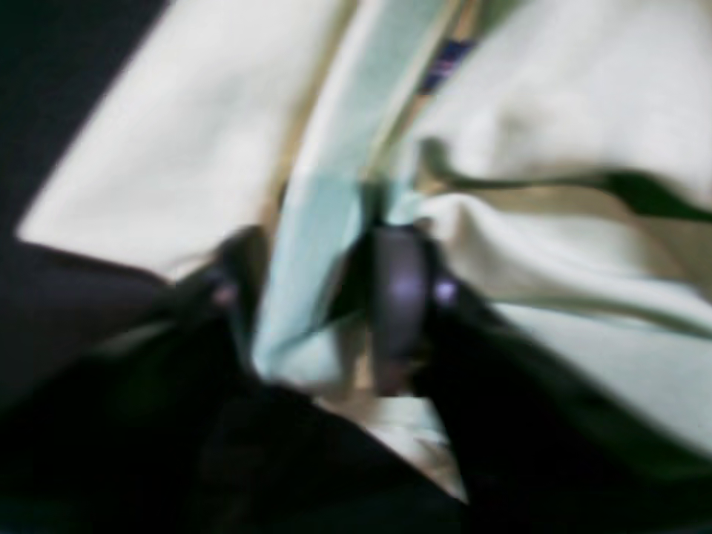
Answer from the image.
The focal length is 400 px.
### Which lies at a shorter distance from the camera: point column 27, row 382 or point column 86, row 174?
That would be point column 86, row 174.

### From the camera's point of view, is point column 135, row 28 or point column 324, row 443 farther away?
Point column 324, row 443 is the more distant one.

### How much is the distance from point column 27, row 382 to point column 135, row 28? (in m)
It comes to 0.125 metres.

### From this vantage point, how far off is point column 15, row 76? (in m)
Around 0.095 metres.

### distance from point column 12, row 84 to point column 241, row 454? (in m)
approx 0.126 metres

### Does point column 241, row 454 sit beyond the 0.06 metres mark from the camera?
yes

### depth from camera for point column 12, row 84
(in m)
0.096 metres or so.

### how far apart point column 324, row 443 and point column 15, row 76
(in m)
They're about 0.136 metres apart.

